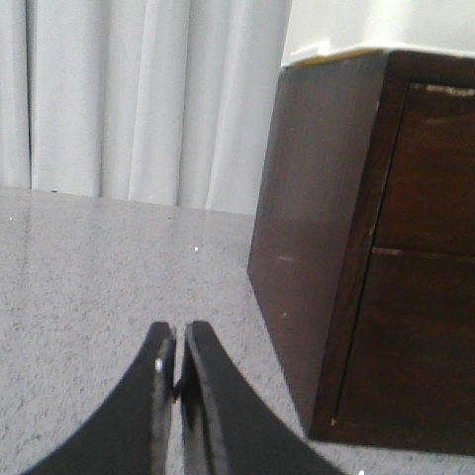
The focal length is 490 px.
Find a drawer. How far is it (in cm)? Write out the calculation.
Pixel: (440, 203)
Endpoints: (436, 251), (452, 88)
Size in pixels = sqrt((452 - 436)^2 + (251 - 88)^2) = 164 px
True size ≈ 7.9 cm
Distance from the camera = focal length * true size / size in pixels = 490 * 7.9 / 164 = 23.6 cm
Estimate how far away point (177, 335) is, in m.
0.102
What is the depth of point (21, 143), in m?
0.731
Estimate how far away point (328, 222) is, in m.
0.279
